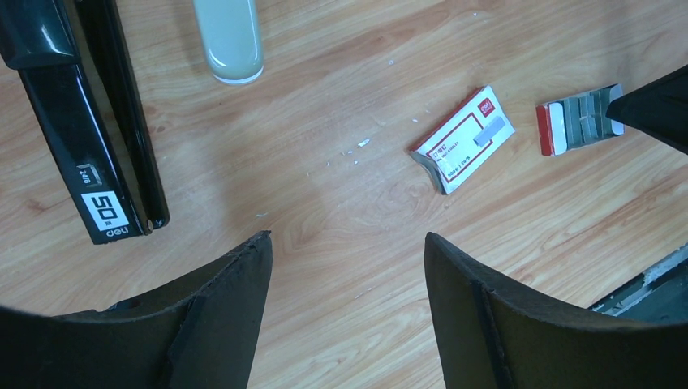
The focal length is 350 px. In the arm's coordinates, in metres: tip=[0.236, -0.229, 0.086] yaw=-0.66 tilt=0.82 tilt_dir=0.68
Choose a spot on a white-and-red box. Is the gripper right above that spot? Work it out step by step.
White-and-red box: at (452, 150)
Going straight down, the gripper lands at: (317, 212)
Offset right in the image ≈ 0.088 m
Offset up in the image ≈ 0.042 m
Image right, in the arm's axes = (cos(yaw), sin(yaw)) = (cos(-0.66), sin(-0.66)) = (0.790, -0.613)
Image up, in the arm's axes = (-sin(yaw), cos(yaw)) = (0.613, 0.790)
Move = offset right × image right + offset up × image up = 0.088 × (0.790, -0.613) + 0.042 × (0.613, 0.790) = (0.095, -0.021) m
Target = tip + move = (0.236, -0.229) + (0.095, -0.021) = (0.331, -0.250) m
Distance to move = √(0.095² + (-0.021)²) = 0.097 m
Lined up (within 0.02 m)? 0.097 ≥ 0.02, so no
